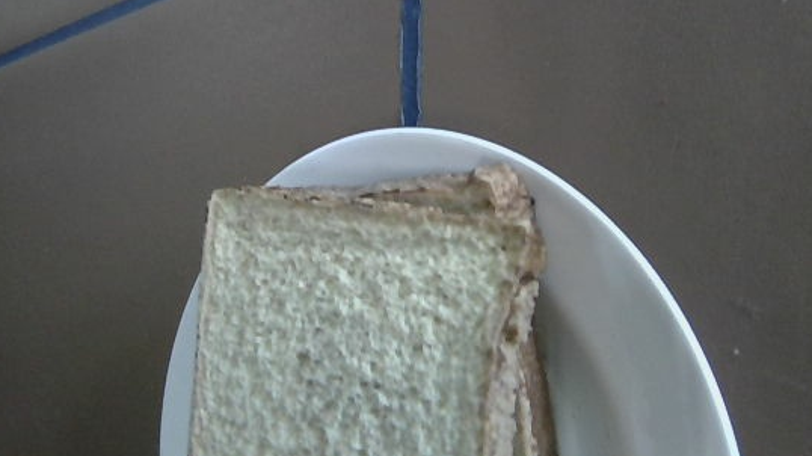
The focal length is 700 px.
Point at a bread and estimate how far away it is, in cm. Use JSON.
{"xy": [362, 328], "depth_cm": 19.0}
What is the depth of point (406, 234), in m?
0.19
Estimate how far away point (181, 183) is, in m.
0.35
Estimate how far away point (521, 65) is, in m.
0.24
